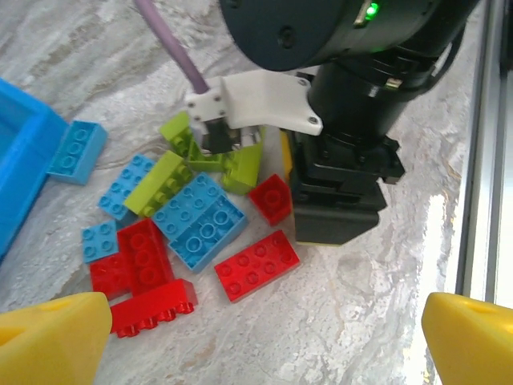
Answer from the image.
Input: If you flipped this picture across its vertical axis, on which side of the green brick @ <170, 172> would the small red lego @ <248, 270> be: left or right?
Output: left
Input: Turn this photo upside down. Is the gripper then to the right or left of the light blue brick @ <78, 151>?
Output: left
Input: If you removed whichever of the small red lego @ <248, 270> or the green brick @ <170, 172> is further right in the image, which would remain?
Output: the green brick
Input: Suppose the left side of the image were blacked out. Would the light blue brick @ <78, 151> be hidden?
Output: yes
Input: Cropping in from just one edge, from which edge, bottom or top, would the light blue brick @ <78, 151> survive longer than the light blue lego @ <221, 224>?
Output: bottom
